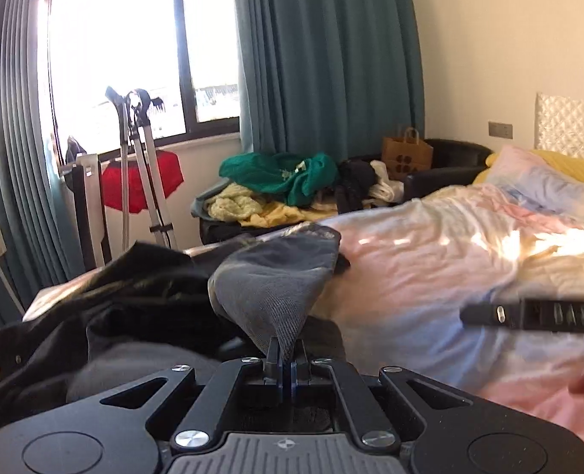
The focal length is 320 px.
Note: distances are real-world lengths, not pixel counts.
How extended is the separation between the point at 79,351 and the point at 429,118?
7.746ft

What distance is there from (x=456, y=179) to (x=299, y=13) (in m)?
1.298

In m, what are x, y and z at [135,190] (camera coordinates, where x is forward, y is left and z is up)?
(1.203, 0.646, 0.207)

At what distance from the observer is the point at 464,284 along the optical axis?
473 millimetres

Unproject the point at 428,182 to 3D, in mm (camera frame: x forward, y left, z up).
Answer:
(1309, -602, 253)

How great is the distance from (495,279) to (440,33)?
1963 mm

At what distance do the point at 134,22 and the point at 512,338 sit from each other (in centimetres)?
221.0

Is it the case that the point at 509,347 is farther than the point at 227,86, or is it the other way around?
the point at 227,86

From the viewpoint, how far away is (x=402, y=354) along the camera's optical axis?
0.339m

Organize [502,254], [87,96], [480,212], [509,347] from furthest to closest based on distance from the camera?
[87,96], [480,212], [502,254], [509,347]

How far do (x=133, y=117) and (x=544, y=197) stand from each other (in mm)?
1473

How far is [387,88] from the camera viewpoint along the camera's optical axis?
1.915 meters

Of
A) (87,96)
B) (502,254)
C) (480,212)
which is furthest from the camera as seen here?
(87,96)

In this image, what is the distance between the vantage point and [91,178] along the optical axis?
954mm

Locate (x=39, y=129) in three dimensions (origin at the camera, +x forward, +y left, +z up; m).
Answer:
(1.206, 1.303, 0.611)

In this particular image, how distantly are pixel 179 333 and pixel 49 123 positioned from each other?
5.751 feet

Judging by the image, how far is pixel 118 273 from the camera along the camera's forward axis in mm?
401

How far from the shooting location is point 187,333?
347 mm

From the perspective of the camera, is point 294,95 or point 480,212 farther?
point 294,95

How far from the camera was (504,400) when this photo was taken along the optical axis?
0.239 m

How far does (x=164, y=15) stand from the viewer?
4.859 feet

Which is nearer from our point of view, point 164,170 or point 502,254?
point 502,254

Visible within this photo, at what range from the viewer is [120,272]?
0.402 meters
